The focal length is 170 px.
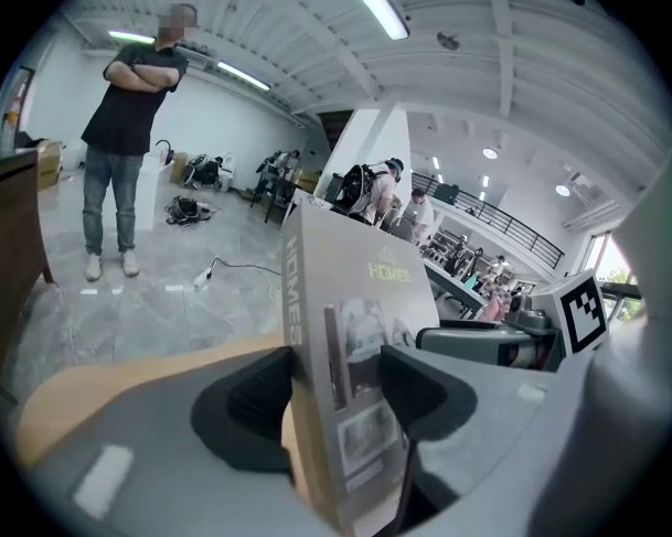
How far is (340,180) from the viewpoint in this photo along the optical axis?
2644mm

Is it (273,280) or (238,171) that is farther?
(238,171)

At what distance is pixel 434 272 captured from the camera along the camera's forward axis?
1.315 meters

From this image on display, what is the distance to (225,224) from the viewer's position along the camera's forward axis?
2017 millimetres

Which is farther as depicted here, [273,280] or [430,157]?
[430,157]

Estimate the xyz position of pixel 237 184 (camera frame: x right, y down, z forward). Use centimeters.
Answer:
(-280.1, -239.0, 402.2)

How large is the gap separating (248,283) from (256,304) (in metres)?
0.246

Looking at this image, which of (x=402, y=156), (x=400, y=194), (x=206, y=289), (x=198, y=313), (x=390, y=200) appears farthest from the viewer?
(x=400, y=194)

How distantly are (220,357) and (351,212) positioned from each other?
1376 mm

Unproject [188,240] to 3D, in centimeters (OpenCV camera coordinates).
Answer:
(-145.5, -26.8, 130.4)

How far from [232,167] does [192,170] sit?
1343 millimetres

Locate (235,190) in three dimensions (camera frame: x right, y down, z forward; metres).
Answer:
(-2.841, -2.214, 4.010)

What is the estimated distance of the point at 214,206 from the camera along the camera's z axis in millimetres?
2384

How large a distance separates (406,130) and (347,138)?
6.543ft

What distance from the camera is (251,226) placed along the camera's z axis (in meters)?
2.389

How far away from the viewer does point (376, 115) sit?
2.464m

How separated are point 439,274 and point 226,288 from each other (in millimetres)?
1714

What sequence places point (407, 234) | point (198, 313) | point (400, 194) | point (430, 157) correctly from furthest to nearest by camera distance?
1. point (430, 157)
2. point (400, 194)
3. point (407, 234)
4. point (198, 313)

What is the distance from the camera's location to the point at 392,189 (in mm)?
1393

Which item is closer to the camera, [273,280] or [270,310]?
[270,310]

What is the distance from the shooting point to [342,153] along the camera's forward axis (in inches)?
107.18

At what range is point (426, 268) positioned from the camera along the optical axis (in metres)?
1.360

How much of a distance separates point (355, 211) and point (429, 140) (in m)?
7.631
